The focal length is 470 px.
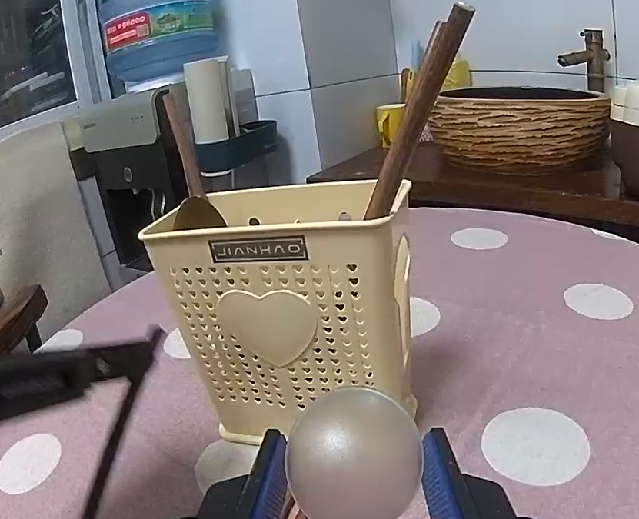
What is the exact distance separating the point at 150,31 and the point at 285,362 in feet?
2.862

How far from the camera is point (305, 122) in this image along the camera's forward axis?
101.0 cm

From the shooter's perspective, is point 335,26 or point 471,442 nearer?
point 471,442

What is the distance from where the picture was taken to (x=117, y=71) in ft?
3.085

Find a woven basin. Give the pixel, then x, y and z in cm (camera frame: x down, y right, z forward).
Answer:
[516,126], at (-23.1, 32.2, 72.2)

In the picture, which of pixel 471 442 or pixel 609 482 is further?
pixel 471 442

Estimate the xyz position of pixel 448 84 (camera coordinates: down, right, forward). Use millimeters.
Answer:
(-442, 311, 1094)

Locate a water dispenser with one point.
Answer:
[147, 17]

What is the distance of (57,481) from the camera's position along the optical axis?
28.3cm

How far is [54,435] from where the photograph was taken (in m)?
0.334

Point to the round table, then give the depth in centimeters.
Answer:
[624, 379], 28.8 centimeters

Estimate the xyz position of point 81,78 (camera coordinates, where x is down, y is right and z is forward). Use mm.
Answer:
(-480, -609, 1043)

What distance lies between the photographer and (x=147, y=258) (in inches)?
45.30

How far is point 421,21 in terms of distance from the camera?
113.4 centimetres

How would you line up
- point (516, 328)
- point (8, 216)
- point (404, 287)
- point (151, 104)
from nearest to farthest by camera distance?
point (404, 287) → point (516, 328) → point (151, 104) → point (8, 216)

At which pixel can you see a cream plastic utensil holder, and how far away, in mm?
(277,301), 238 mm

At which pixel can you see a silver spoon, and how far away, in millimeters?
(350, 464), 106 millimeters

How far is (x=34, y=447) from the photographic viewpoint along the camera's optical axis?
323mm

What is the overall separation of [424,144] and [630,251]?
702 mm

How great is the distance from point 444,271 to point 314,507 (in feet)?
1.341

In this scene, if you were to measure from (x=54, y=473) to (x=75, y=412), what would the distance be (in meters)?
0.074

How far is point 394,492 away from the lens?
10.6 centimetres
